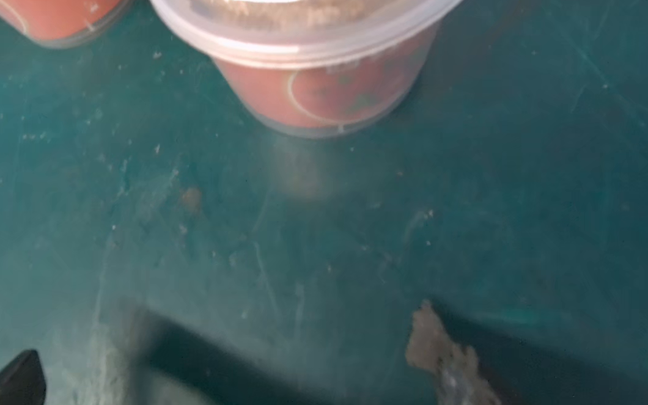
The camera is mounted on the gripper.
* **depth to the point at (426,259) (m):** 0.120
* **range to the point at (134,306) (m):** 0.118
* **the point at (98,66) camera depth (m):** 0.143
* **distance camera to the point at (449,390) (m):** 0.103
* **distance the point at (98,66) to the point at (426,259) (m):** 0.132
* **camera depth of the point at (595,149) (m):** 0.127
